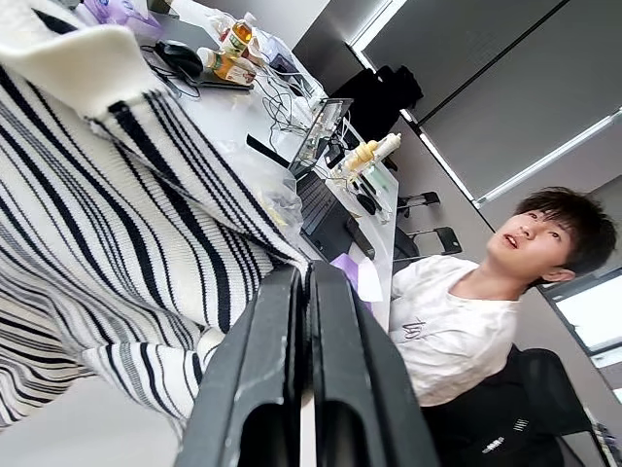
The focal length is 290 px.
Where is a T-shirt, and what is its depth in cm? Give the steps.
Position in the image: (452, 340)
Opposite edges: (427, 259), (481, 381)
Size in the image = √((481 - 427)² + (381 - 259)²) = 133 px
True size ≈ 33.7 cm
Depth = focal length · true size / size in the image = 290 · 33.7 / 133 = 73.5 cm
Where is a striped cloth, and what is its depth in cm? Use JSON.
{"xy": [139, 247], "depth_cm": 11.0}
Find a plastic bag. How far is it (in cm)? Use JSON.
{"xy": [286, 201], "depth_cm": 59.7}
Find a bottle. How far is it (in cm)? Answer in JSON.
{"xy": [231, 68], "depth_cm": 75.5}
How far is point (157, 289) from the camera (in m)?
0.118
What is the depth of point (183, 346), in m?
0.131
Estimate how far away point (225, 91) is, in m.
0.775
